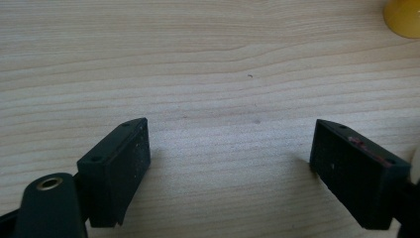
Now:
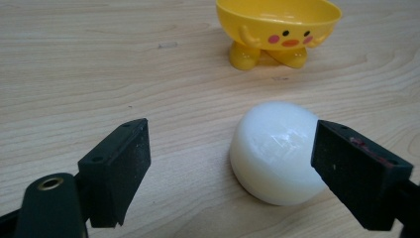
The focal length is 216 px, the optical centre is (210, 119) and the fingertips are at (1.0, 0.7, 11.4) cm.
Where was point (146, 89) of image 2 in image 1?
[269, 54]
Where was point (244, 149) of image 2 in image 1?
out of view
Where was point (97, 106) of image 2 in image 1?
[208, 70]
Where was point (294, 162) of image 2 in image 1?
out of view
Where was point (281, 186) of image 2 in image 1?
out of view
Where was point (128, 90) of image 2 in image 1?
[246, 53]
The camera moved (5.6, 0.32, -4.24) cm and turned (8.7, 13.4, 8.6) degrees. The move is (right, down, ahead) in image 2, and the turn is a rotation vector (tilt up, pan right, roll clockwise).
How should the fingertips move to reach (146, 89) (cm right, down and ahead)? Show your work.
Same point in image 1: (269, 54)
Lens distortion: small
With the camera's turn undone = (269, 54) rotated by (-8.7, -13.4, -8.6) degrees = (209, 86)
Disparity in x = 209 − 146 = 63 px
Pixels from centre = 209 − 210 = -1 px
Depth = (focal length × move right − pixels from centre × move ahead) ÷ disparity = (216 × 5.6 − (-1) × (-4.24)) ÷ 63 = (1209.6 − 4.24) ÷ 63 = 1205.36 ÷ 63 = 19.1 cm
Right of the camera = (x − centre x) × depth ÷ focal length = (146 − 210) × 19.1 ÷ 216 = -5.7 cm
Down from the camera = (y − centre y) × depth ÷ focal length = (89 − 119) × 19.1 ÷ 216 = -2.7 cm
Offset = (right, down, depth) − fingertips = (-5.7, -2.7, 19.1) − (1.0, 0.7, 11.4) = (-6.7, -3.4, 7.7) cm
Between the fingers? no
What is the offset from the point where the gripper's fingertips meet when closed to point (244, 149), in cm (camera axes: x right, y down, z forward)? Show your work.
Same point in image 1: out of view, so can't triangulate
Estimated depth ≈ 12.9 cm
Right of the camera = (x − centre x) × depth ÷ focal length = (244 − 210) × 12.9 ÷ 216 = 2.0 cm
Down from the camera = (y − centre y) × depth ÷ focal length = (149 − 119) × 12.9 ÷ 216 = 1.8 cm
Offset = (right, down, depth) − fingertips = (2.0, 1.8, 12.9) − (1.0, 0.7, 11.4) = (1.0, 1.1, 1.5) cm
Between the fingers? maybe
